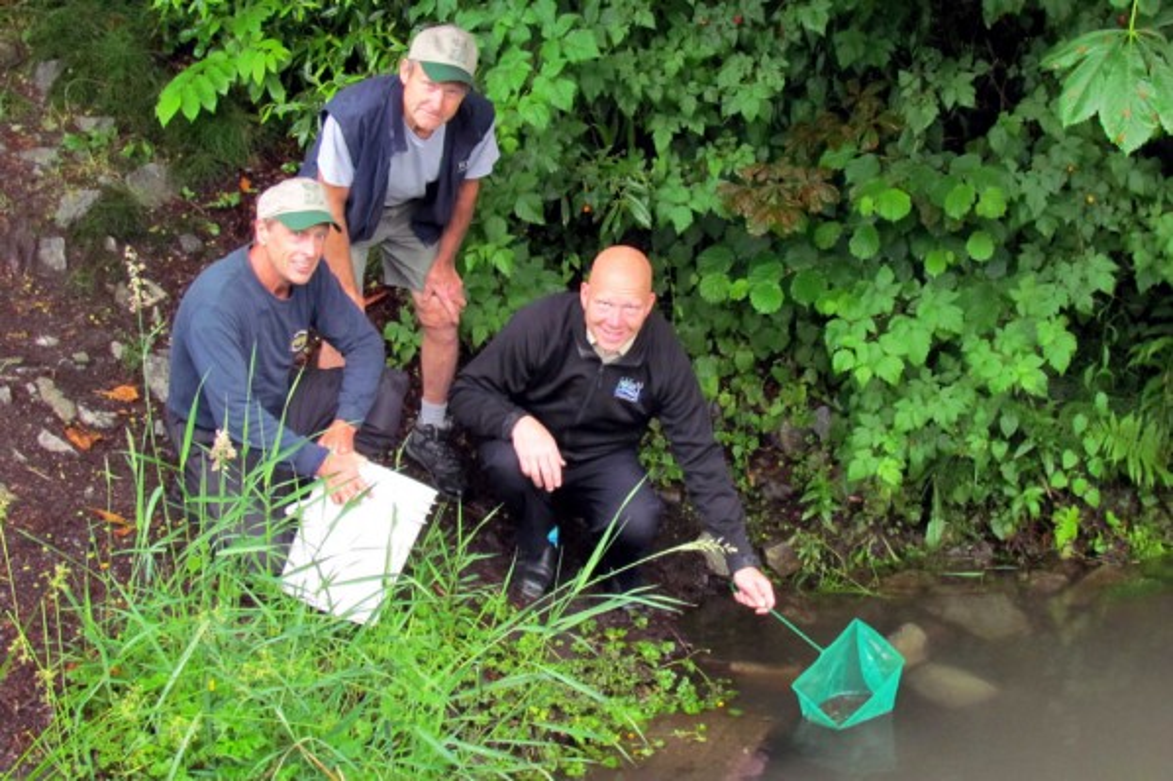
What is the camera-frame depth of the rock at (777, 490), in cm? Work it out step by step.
Opposite edges: (761, 490), (794, 490)
Physical size across the line of sight ~ 13.4 cm
Size in pixels = 794 - 761 = 33 px
Focal length ~ 1570 px
Depth = focal length * physical size / size in pixels = 1570 * 13.4 / 33 = 637.5 cm
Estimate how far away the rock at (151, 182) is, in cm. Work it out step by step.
Opposite edges: (128, 191), (172, 171)
Physical size across the line of sight ~ 19.8 cm
Size in pixels = sqrt((172 - 128)**2 + (191 - 171)**2) = 48 px
Depth = focal length * physical size / size in pixels = 1570 * 19.8 / 48 = 647.6 cm
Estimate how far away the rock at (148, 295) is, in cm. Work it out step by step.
Opposite edges: (114, 301), (163, 288)
Physical size across the line of sight ~ 19.1 cm
Size in pixels = sqrt((163 - 114)**2 + (301 - 288)**2) = 51 px
Depth = focal length * physical size / size in pixels = 1570 * 19.1 / 51 = 588.0 cm
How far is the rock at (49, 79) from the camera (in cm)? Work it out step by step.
Opposite edges: (48, 60), (48, 95)
Physical size across the line of sight ~ 14.9 cm
Size in pixels = 95 - 60 = 35 px
Depth = focal length * physical size / size in pixels = 1570 * 14.9 / 35 = 668.4 cm
